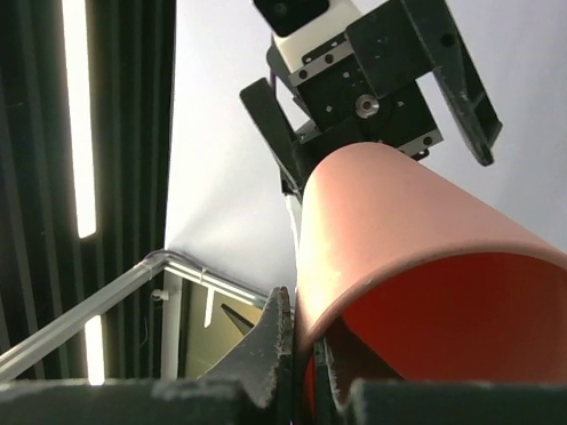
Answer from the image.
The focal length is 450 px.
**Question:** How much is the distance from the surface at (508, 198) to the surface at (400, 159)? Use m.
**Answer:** roughly 0.62 meters

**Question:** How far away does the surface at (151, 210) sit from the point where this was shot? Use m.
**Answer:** roughly 2.79 meters

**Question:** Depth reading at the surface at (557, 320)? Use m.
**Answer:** roughly 0.12 meters

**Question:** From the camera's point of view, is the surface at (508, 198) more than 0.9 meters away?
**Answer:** no

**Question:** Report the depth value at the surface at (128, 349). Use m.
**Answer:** roughly 3.11 meters

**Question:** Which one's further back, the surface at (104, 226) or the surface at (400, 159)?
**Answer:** the surface at (104, 226)

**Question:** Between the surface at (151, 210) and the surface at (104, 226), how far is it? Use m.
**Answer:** roughly 0.38 meters

